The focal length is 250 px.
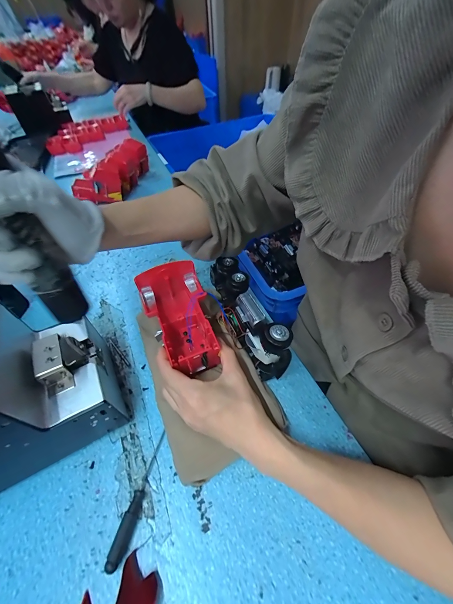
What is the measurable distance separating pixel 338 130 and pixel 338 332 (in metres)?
0.196

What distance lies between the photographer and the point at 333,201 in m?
0.220

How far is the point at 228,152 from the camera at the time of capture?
0.283 m

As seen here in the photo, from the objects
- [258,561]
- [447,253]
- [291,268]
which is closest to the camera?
[447,253]

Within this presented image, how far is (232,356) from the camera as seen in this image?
278 mm

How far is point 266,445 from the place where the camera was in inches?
9.05

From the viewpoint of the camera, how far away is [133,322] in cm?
40.6

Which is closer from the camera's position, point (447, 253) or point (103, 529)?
point (447, 253)

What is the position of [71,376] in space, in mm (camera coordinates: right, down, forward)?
(-162, 78, 261)

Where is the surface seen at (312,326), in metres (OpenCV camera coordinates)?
(0.137, 0.039, 0.400)

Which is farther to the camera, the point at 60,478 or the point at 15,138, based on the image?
the point at 15,138

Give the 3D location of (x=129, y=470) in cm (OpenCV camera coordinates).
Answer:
(-10.8, 18.7, 27.7)

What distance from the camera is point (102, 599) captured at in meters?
0.217

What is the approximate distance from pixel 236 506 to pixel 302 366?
0.583 ft

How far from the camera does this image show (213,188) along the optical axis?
29.3cm

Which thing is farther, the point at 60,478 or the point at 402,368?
the point at 60,478

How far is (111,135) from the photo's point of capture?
3.206ft

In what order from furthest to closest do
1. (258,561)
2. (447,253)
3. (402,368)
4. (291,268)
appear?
(291,268), (258,561), (402,368), (447,253)

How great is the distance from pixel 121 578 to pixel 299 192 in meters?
0.384

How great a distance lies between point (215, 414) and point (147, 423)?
0.394ft

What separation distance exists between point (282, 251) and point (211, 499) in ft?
2.359

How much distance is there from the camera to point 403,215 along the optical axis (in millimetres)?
159

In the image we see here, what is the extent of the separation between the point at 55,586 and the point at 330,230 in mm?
406
